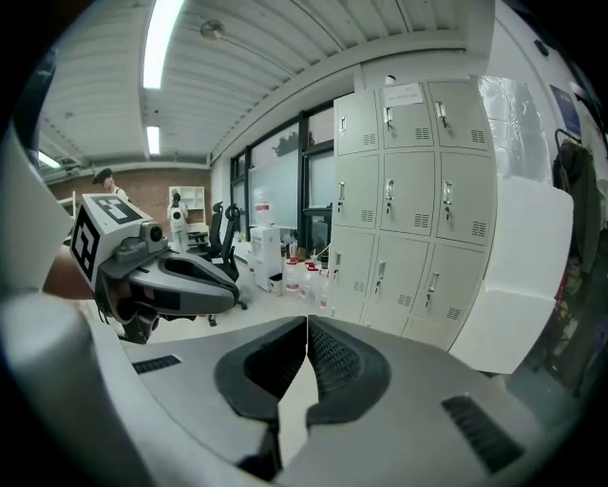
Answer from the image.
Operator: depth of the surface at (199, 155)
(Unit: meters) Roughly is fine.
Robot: 3.62 meters.
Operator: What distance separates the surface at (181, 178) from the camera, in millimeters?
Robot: 3418 millimeters.
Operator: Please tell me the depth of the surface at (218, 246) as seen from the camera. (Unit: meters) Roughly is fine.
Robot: 2.09 meters.
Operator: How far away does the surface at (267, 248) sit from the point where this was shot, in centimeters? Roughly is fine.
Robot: 188 centimeters.
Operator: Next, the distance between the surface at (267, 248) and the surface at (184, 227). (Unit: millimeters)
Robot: 2939 millimeters.
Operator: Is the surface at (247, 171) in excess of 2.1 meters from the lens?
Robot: Yep.
